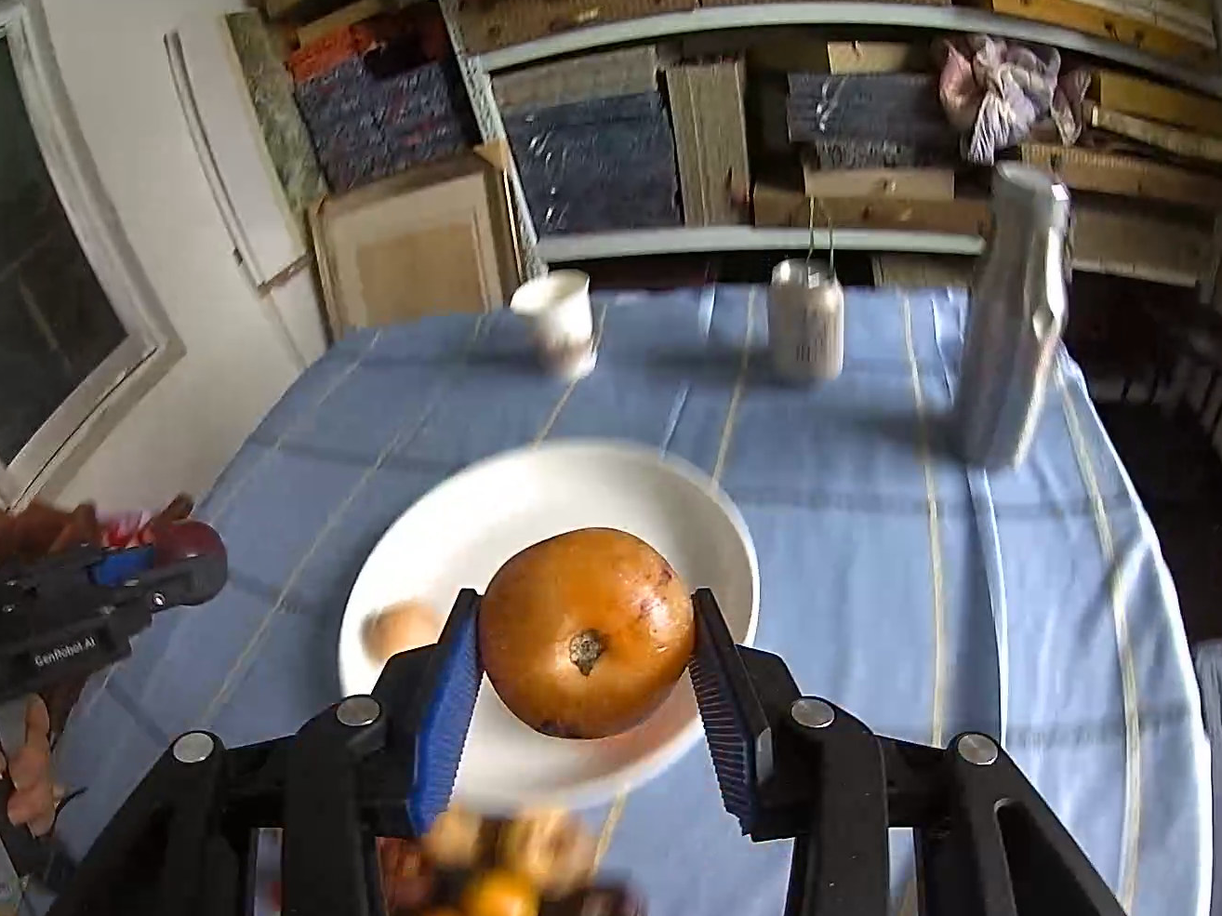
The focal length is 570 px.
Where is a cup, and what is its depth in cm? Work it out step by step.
Location: (556, 301)
Endpoints: (547, 275), (558, 376)
Size in pixels = sqrt((558 - 547)^2 + (376 - 275)^2) = 102 px
Real size ≈ 10.0 cm
Depth = focal length * real size / size in pixels = 570 * 10.0 / 102 = 55.9 cm
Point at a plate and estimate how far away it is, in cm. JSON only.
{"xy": [447, 545], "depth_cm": 39.9}
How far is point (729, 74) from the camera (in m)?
1.008
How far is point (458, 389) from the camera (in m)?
0.579
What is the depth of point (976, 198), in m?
0.958
